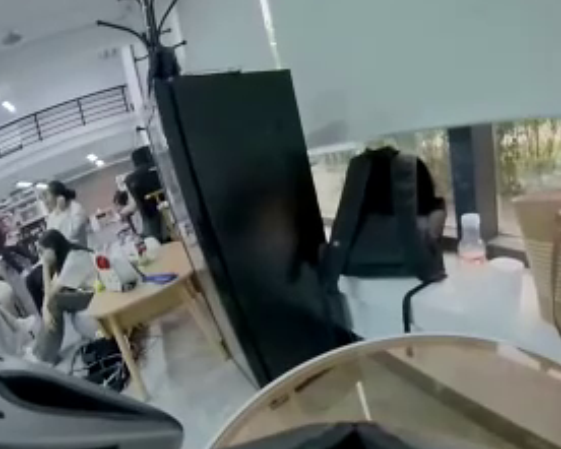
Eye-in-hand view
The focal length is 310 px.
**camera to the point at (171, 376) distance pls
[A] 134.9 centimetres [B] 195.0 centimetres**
A

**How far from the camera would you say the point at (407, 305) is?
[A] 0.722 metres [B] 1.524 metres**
A

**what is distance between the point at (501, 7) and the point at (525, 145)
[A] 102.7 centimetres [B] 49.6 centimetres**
B

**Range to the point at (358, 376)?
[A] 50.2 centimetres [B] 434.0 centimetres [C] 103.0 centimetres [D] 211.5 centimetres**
A

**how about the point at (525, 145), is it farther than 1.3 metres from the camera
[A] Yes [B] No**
B

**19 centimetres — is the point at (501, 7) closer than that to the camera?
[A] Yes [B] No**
B

